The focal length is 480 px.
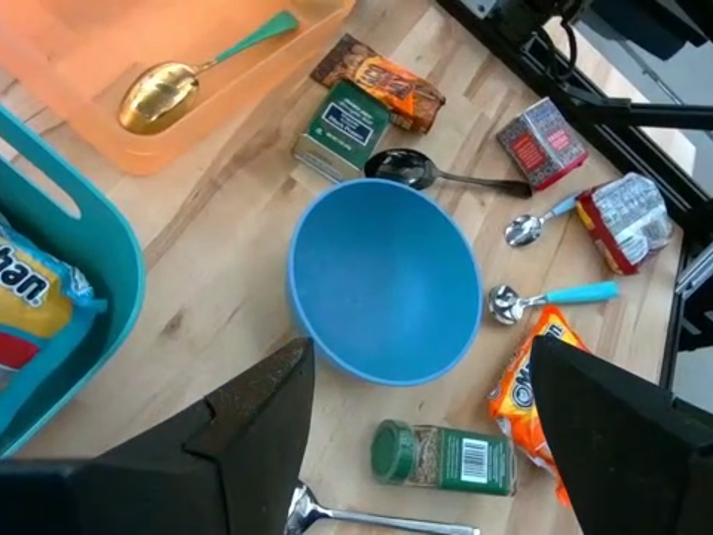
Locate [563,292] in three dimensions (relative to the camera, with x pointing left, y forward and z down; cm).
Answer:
(-21.4, 48.4, 2.5)

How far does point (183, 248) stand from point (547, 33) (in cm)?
51.8

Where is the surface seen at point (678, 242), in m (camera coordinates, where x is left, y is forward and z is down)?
(-0.433, 0.622, -0.033)

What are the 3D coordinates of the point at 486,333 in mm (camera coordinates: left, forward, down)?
(-120, 439, 61)

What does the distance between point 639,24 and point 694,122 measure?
4.422 feet

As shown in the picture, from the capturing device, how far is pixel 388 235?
1.293 ft

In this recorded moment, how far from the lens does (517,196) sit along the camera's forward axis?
0.52m

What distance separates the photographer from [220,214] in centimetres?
37.3

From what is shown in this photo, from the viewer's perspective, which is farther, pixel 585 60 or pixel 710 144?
pixel 710 144

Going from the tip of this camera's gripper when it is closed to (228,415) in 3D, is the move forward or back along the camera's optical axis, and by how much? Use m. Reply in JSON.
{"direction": "back", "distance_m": 0.039}

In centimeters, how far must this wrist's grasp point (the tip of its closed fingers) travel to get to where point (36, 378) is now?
25.1

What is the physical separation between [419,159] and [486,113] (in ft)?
0.47

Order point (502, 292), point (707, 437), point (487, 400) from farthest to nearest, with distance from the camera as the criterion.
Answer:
point (502, 292) > point (487, 400) > point (707, 437)

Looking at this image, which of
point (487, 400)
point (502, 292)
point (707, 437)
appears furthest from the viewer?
point (502, 292)

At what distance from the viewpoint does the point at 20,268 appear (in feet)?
0.82

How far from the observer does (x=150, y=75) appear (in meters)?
0.37

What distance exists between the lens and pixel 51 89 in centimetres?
32.3

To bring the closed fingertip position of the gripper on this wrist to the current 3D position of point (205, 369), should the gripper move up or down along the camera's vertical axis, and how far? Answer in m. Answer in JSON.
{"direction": "down", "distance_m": 0.049}

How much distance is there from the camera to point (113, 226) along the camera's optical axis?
0.753 feet

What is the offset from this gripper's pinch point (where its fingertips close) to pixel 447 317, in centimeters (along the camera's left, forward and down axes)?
(-5.5, 26.2, 1.8)

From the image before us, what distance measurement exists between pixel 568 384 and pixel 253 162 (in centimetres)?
35.3

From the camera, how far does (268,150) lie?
0.41 meters

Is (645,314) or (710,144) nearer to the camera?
(645,314)

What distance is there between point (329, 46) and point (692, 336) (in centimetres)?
72.1

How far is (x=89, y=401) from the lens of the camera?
299mm

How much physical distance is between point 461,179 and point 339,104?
14.7 centimetres

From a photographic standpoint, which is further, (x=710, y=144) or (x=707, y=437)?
(x=710, y=144)
